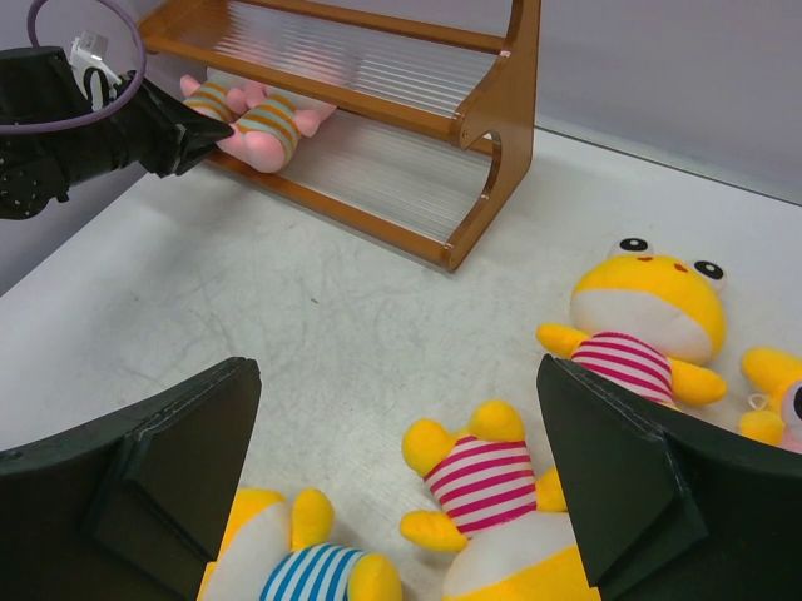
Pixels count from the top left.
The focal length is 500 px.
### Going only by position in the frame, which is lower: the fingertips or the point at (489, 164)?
In the frame, the fingertips appear lower than the point at (489, 164).

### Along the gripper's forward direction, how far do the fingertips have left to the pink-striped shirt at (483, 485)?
1.7 in more.

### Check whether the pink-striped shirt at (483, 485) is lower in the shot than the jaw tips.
Yes.

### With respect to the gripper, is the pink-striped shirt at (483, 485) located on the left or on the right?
Pretty sure it's right.

